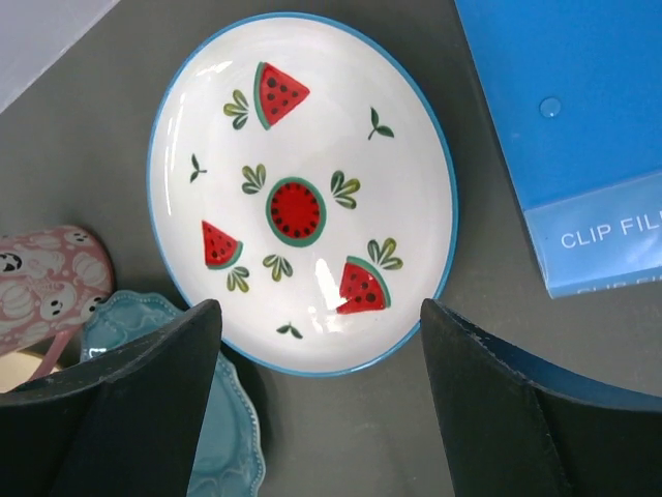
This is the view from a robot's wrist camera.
I need the actual distance from the surface at (409, 108) to the surface at (172, 52), not the on-screen one.
Answer: 169 mm
Of the surface at (507, 83) and the surface at (399, 406), which has the smaller depth?
Answer: the surface at (507, 83)
distance from the surface at (583, 308) to the surface at (399, 406)?
Answer: 121 mm
